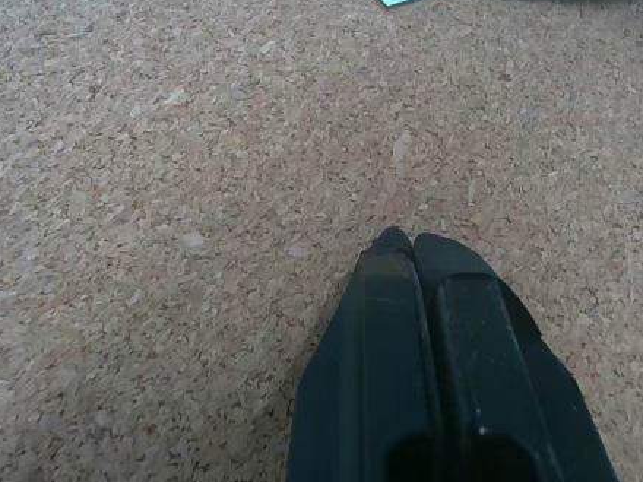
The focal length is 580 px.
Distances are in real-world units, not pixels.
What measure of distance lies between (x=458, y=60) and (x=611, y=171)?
4.4cm

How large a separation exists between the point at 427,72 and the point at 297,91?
0.103 ft

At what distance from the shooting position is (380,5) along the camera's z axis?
0.469 ft

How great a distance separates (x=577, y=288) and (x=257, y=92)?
77mm

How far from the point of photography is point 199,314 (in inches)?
3.90

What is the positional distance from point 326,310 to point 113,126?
0.058 meters

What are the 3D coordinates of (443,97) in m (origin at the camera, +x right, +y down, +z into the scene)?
(0.028, -0.033, 0.128)

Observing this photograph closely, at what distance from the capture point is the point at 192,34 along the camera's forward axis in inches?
5.25

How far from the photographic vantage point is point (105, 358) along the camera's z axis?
9.5cm

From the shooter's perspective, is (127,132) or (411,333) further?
(127,132)

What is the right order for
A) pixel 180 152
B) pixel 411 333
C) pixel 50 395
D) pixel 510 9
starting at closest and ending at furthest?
pixel 411 333 → pixel 50 395 → pixel 180 152 → pixel 510 9

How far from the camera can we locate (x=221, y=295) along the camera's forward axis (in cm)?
10.1

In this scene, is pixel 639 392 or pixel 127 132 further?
pixel 127 132

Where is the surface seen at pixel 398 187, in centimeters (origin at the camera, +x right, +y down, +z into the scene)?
(1.5, -1.1, 11.4)

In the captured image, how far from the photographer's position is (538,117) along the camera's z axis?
12.6 centimetres

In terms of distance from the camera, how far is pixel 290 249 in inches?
4.18

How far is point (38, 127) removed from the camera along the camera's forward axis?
0.384 feet

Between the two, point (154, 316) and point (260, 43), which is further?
point (260, 43)

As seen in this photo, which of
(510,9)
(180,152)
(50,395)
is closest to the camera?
(50,395)

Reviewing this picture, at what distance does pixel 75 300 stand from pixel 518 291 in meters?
0.077

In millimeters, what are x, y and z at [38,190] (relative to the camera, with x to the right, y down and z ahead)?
(-52, -9, 110)

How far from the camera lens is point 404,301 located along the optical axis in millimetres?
73
